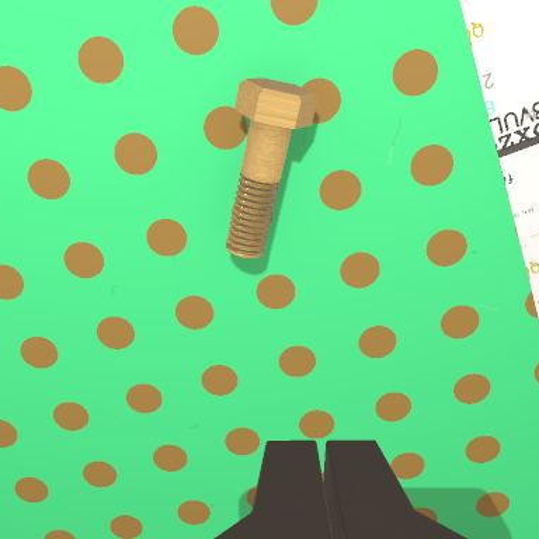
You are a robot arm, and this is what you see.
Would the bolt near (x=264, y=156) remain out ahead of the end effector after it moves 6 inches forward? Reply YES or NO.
NO

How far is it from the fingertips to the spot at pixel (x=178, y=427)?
About 6.4 inches

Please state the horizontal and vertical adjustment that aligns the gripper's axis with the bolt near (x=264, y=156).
Left 0.1 inches, up 0.4 inches

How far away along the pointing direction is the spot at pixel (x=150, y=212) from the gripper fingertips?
About 5.1 inches

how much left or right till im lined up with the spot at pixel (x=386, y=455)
Right 1.8 inches

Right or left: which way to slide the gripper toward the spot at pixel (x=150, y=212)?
Left

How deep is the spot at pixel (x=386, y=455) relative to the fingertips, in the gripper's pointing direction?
About 5.1 inches

